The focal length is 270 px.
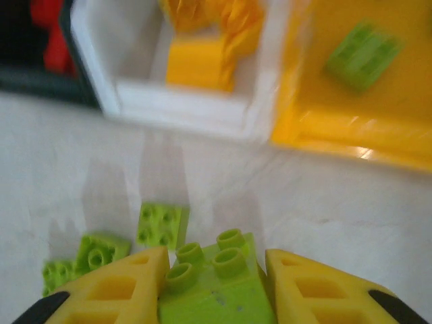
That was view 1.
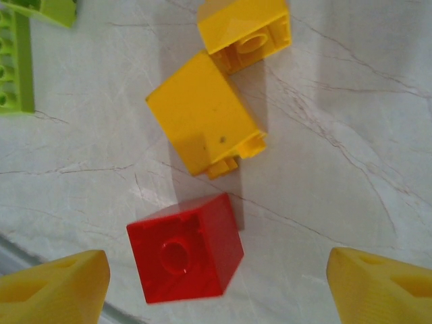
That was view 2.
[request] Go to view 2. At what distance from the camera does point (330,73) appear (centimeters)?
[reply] Approx. 11.5 cm
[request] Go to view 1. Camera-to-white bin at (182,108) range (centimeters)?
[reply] Approx. 17.1 cm
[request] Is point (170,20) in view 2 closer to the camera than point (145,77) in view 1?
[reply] Yes
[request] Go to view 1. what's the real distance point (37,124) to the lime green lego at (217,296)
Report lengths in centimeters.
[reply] Approx. 25.7 cm
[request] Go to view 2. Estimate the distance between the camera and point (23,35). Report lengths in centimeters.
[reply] Approx. 16.2 cm
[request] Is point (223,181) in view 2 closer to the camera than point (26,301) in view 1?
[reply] Yes
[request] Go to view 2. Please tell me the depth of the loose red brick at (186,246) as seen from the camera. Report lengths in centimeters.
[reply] Approx. 9.7 cm
